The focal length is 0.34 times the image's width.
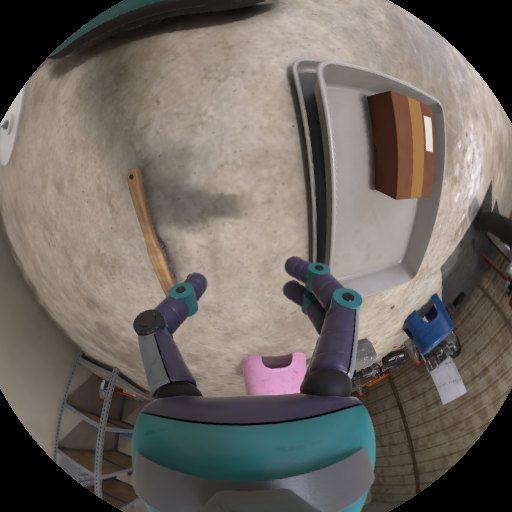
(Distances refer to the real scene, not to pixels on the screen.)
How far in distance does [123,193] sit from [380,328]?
3.128 feet

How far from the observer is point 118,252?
29.7cm

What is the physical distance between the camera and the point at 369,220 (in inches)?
11.21

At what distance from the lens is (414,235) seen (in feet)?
0.960

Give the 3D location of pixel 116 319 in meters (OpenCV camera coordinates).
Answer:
(-0.487, 0.222, 0.440)

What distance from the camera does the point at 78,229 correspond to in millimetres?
252

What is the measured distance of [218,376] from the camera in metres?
0.734

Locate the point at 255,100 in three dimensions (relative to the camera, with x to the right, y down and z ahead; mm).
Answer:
(-1, -218, 175)

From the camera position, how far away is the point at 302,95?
0.156 m

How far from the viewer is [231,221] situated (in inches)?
11.08

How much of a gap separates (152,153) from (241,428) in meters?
0.309

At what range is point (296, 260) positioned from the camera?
10.6cm

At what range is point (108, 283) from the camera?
34.6 cm

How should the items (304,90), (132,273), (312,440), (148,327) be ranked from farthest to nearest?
(132,273) > (304,90) > (148,327) > (312,440)

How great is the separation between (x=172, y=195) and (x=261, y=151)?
0.155m

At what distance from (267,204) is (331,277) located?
0.677 feet

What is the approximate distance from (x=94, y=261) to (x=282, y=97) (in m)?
0.523

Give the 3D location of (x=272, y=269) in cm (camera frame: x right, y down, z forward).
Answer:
(3.3, 2.7, 34.3)

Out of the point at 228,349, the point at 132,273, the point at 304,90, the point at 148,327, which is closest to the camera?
the point at 148,327

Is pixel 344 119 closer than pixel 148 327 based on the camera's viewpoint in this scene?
No

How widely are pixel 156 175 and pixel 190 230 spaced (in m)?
0.113

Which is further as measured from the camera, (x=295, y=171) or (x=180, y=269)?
(x=180, y=269)

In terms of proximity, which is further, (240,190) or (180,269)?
(180,269)
